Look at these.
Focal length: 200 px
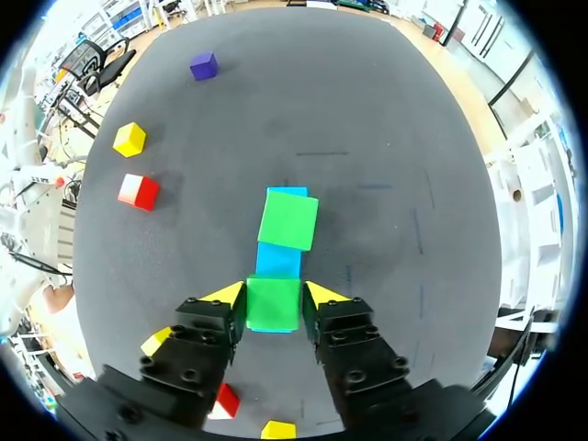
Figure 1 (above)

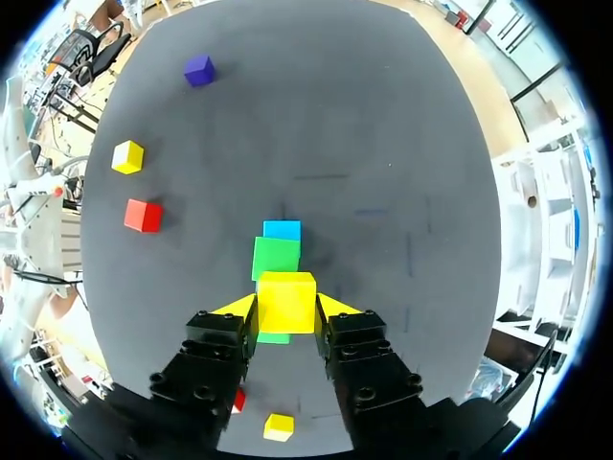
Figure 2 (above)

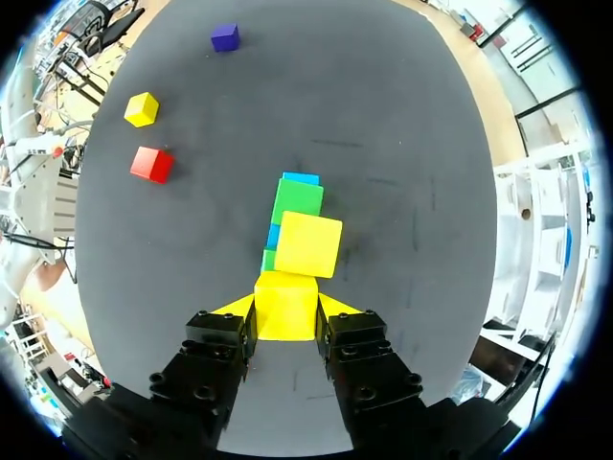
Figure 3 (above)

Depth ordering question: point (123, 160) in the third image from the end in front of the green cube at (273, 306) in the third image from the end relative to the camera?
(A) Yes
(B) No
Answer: (B) No
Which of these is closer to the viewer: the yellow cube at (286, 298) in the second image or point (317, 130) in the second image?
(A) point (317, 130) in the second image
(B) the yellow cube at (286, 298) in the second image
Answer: (B) the yellow cube at (286, 298) in the second image
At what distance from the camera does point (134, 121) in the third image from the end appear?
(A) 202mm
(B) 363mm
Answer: (A) 202mm
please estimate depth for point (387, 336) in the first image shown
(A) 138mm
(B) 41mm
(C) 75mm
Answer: (A) 138mm
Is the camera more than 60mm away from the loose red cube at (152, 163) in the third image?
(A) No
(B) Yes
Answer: (B) Yes
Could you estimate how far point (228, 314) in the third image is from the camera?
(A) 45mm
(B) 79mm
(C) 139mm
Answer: (B) 79mm
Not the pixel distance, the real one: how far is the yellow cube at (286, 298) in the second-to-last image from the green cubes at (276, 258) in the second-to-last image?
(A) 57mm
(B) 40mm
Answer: (B) 40mm
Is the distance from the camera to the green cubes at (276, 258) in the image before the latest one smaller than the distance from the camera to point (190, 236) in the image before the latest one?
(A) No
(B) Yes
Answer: (B) Yes
